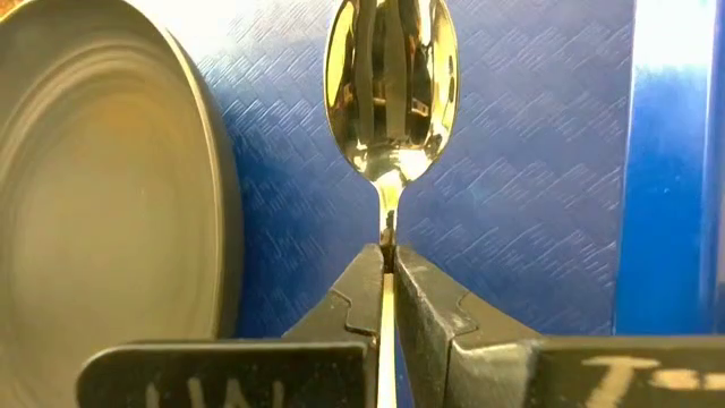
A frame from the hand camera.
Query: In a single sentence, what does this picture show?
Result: A gripper with dark jaws is closed around the handle of a gold spoon, beside a greyish dish on a blue surface.
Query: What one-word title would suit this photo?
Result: Spoon
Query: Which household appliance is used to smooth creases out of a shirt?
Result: An iron
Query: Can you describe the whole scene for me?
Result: A shiny gold spoon lies between the dark jaws of a gripper, over a blue textured surface. A round greyish dish sits on the left, and a smooth, bright blue strip runs down the right side.
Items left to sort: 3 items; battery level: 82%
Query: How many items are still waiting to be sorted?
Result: There are 3 items left to sort.
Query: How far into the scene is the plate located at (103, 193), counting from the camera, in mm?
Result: 213
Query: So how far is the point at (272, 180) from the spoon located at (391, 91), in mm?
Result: 89
